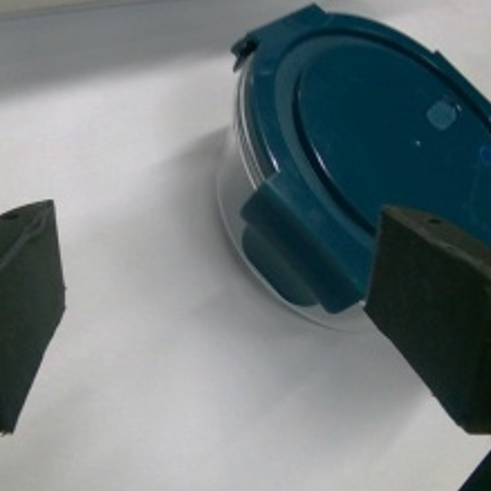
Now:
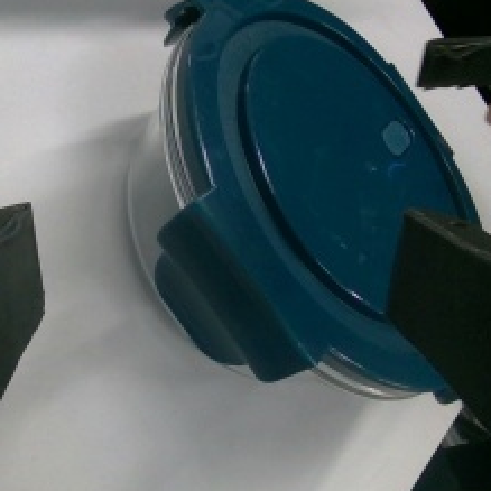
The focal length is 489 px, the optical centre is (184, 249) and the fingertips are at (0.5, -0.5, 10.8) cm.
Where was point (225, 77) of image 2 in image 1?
[281, 88]
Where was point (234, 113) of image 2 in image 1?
[290, 115]
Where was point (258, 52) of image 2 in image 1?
[308, 64]
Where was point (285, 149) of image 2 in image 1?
[336, 136]
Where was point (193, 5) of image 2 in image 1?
[251, 39]
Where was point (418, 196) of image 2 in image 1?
[465, 161]
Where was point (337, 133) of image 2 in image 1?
[382, 119]
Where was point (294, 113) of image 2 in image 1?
[342, 108]
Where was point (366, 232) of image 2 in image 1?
[413, 195]
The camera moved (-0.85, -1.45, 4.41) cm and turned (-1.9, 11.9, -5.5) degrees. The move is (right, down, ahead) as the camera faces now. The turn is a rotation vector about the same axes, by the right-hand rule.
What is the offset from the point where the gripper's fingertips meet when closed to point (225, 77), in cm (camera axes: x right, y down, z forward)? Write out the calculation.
In image 1: (281, 88)
Lens distortion: small
With the camera's turn undone = (281, 88) rotated by (1.9, -11.9, 5.5) degrees = (194, 79)
Shift in x = 194 - 225 = -31 px
Pixels from centre = 194 - 184 = 10 px
Depth = (focal length * move right - pixels from centre * move ahead) / shift = (489 * (-0.85) - 10 * 4.41) / (-31) = (-415.65 - 44.1) / (-31) = -459.75 / (-31) = 14.8 cm
Right of the camera = (x - centre x) * depth / focal length = (225 - 184) * 14.8 / 489 = 1.2 cm
Down from the camera = (y - centre y) * depth / focal length = (77 - 249) * 14.8 / 489 = -5.2 cm
From the fingertips = (right, down, depth) - fingertips = (1.2, -5.2, 14.8) - (0.5, -0.5, 10.8) = (0.7, -4.7, 4.0) cm
Is that point where the fingertips would close? no
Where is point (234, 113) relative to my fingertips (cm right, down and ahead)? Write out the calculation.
In image 1: (290, 115)
Lens distortion: small
With the camera's turn undone = (290, 115) rotated by (1.9, -11.9, 5.5) degrees = (200, 107)
Shift in x = 200 - 234 = -34 px
Pixels from centre = 200 - 184 = 16 px
Depth = (focal length * move right - pixels from centre * move ahead) / shift = (489 * (-0.85) - 16 * 4.41) / (-34) = (-415.65 - 70.56) / (-34) = -486.21 / (-34) = 14.3 cm
Right of the camera = (x - centre x) * depth / focal length = (234 - 184) * 14.3 / 489 = 1.5 cm
Down from the camera = (y - centre y) * depth / focal length = (113 - 249) * 14.3 / 489 = -4.0 cm
From the fingertips = (right, down, depth) - fingertips = (1.5, -4.0, 14.3) - (0.5, -0.5, 10.8) = (1.0, -3.5, 3.5) cm
Is that point where the fingertips would close? no
